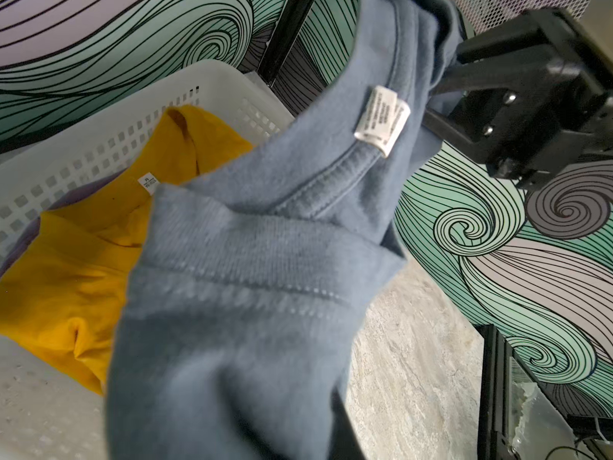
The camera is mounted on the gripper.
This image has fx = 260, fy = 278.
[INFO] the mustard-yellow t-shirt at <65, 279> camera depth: 0.185 m
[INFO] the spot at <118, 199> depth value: 0.227 m
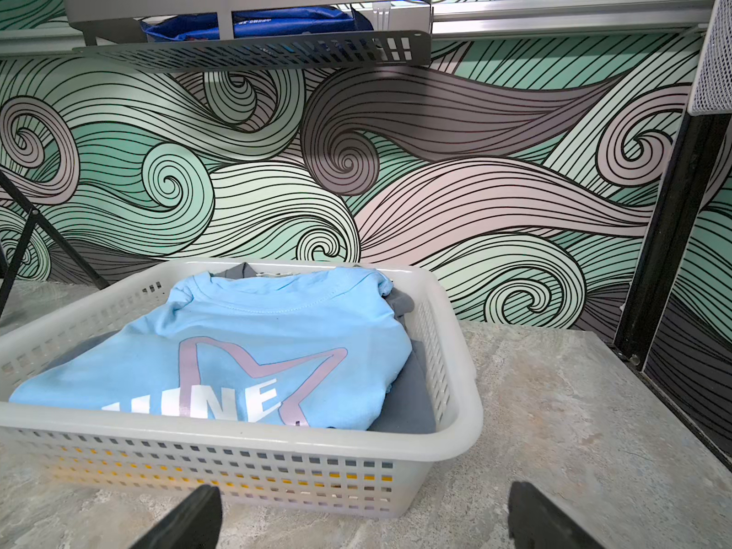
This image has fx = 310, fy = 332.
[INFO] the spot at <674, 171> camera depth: 0.407 m
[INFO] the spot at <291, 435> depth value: 0.175 m
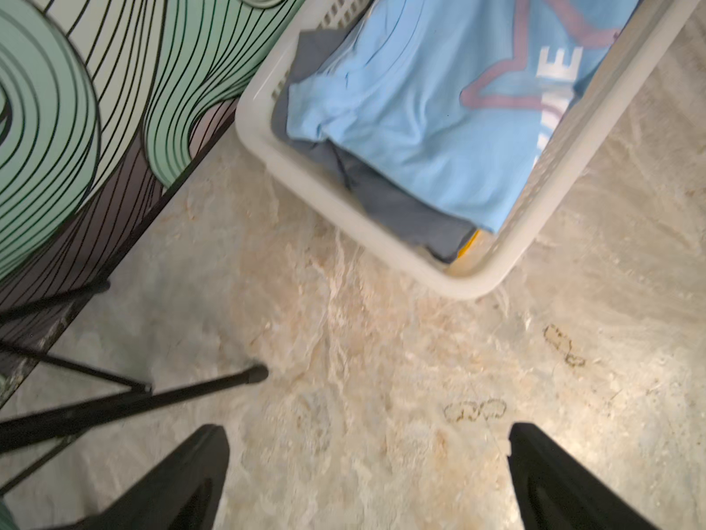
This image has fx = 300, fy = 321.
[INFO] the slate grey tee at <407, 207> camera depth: 0.246 m
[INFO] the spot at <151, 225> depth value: 0.420 m
